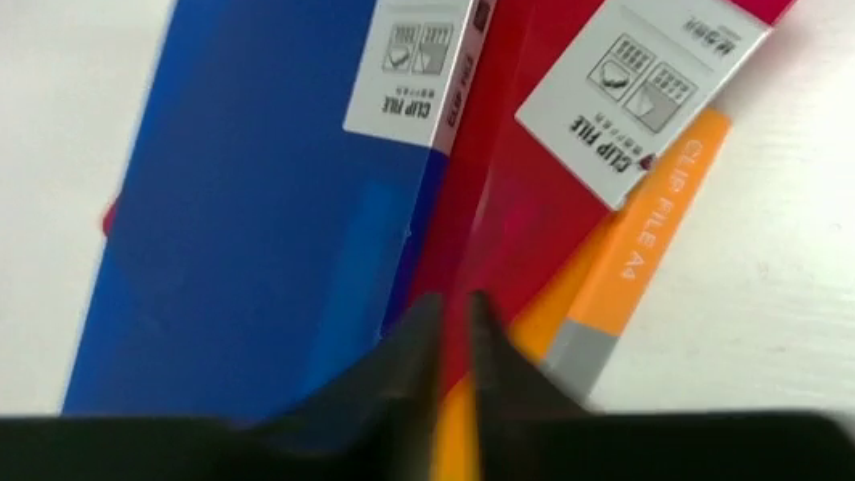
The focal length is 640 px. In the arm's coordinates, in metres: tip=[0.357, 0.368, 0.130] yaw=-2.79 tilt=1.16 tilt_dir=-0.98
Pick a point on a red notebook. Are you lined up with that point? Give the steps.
Red notebook: pixel (513, 216)
Where the gripper would land, going straight down: (581, 322)
Gap right in the picture ≈ -0.019 m
Gap up in the picture ≈ 0.038 m
Picture right, in the arm's axes = (cos(yaw), sin(yaw)) = (cos(-2.79), sin(-2.79)) = (-0.939, -0.344)
Picture up, in the arm's axes = (-sin(yaw), cos(yaw)) = (0.344, -0.939)
Move = gap right · picture right + gap up · picture up = -0.019 · (-0.939, -0.344) + 0.038 · (0.344, -0.939) = (0.031, -0.029) m
Goal = tip + move = (0.357, 0.368) + (0.031, -0.029) = (0.388, 0.339) m
Length of the move = √(0.031² + (-0.029)²) = 0.042 m
Lined up (within 0.02 m)? 0.042 ≥ 0.02, so no
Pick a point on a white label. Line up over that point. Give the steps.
White label: pixel (662, 44)
Where the gripper would land, going straight down: (581, 322)
Gap right in the picture ≈ 0.040 m
Gap up in the picture ≈ 0.085 m
Picture right, in the arm's axes = (cos(yaw), sin(yaw)) = (cos(-2.79), sin(-2.79)) = (-0.939, -0.344)
Picture up, in the arm's axes = (-sin(yaw), cos(yaw)) = (0.344, -0.939)
Move = gap right · picture right + gap up · picture up = 0.040 · (-0.939, -0.344) + 0.085 · (0.344, -0.939) = (-0.008, -0.094) m
Goal = tip + move = (0.357, 0.368) + (-0.008, -0.094) = (0.349, 0.274) m
Length of the move = √((-0.008)² + (-0.094)²) = 0.094 m
Lined up before moving (within 0.02 m)? 0.094 ≥ 0.02, so no
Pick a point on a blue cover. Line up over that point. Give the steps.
Blue cover: pixel (270, 226)
Where the gripper would land, going straight down: (581, 322)
Gap right in the picture ≈ -0.137 m
Gap up in the picture ≈ 0.048 m
Picture right, in the arm's axes = (cos(yaw), sin(yaw)) = (cos(-2.79), sin(-2.79)) = (-0.939, -0.344)
Picture up, in the arm's axes = (-sin(yaw), cos(yaw)) = (0.344, -0.939)
Move = gap right · picture right + gap up · picture up = -0.137 · (-0.939, -0.344) + 0.048 · (0.344, -0.939) = (0.145, 0.002) m
Goal = tip + move = (0.357, 0.368) + (0.145, 0.002) = (0.502, 0.370) m
Length of the move = √(0.145² + 0.002²) = 0.145 m
Lined up before moving (within 0.02 m)? 0.145 ≥ 0.02, so no
